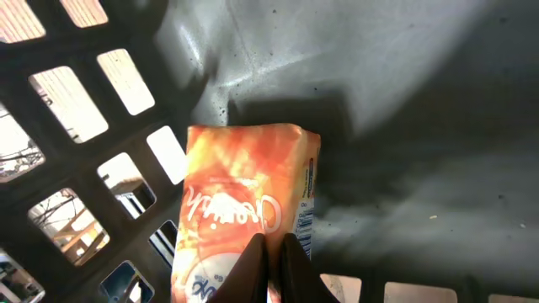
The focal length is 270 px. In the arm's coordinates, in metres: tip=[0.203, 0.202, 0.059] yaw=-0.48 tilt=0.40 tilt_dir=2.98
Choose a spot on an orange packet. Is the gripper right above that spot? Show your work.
Orange packet: at (244, 194)
Where the gripper would land: (268, 248)
Error right in the image ~ -0.011 m
Error up in the image ~ 0.018 m
Image right, in the arm's axes = (cos(yaw), sin(yaw)) = (cos(-0.48), sin(-0.48)) = (0.887, -0.462)
Image up, in the arm's axes = (-sin(yaw), cos(yaw)) = (0.462, 0.887)
Move = error right * image right + error up * image up = -0.011 * (0.887, -0.462) + 0.018 * (0.462, 0.887) = (-0.001, 0.021) m
Target = tip + move = (0.203, 0.202) + (-0.001, 0.021) = (0.202, 0.223) m
Length of the move = sqrt((-0.001)**2 + 0.021**2) = 0.021 m
Lined up (within 0.02 m)? 0.021 >= 0.02, so no
